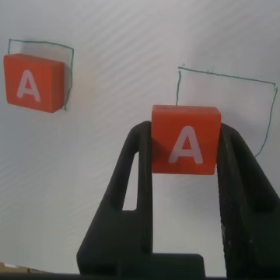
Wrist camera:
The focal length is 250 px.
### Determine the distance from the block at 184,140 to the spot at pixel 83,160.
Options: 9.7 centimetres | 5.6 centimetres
9.7 centimetres

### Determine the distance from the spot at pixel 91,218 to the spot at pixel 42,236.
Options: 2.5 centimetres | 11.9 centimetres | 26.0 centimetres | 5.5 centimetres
5.5 centimetres

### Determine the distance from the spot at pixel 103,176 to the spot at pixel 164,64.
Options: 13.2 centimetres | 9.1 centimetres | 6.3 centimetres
9.1 centimetres

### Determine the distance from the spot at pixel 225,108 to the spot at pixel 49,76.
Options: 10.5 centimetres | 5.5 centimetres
10.5 centimetres

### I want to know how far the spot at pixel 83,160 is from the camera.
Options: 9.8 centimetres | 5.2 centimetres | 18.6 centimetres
18.6 centimetres

